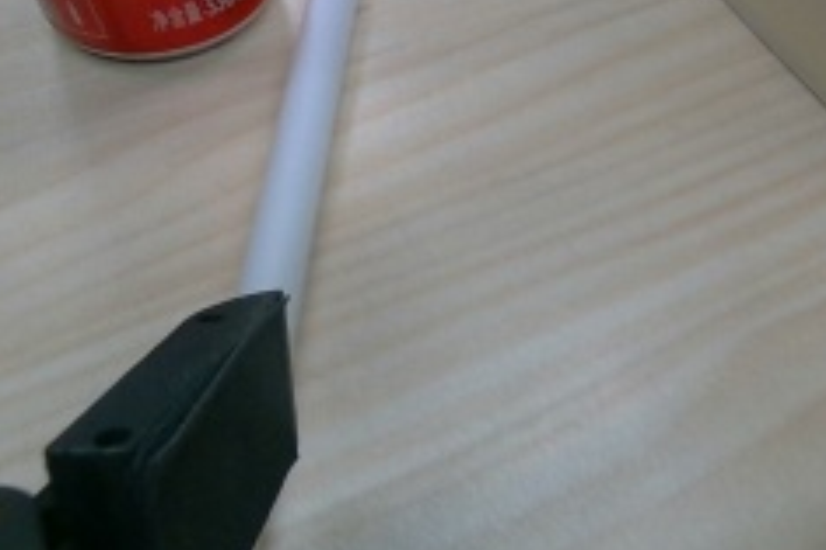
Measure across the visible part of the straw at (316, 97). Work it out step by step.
Physical size ≈ 1.3 cm
Edges: (284, 91), (342, 102)
Size in the image = √((342 - 284)² + (102 - 91)²) = 59 px
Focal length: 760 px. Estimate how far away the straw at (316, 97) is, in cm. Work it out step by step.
Distance from the camera = focal length · physical size / size in the image = 760 · 1.3 / 59 = 16.7 cm
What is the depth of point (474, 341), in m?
0.15
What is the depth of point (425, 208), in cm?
16.5
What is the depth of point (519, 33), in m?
0.20
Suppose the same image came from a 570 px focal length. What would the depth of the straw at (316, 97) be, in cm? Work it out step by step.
Distance from the camera = focal length · physical size / size in the image = 570 · 1.3 / 59 = 12.6 cm
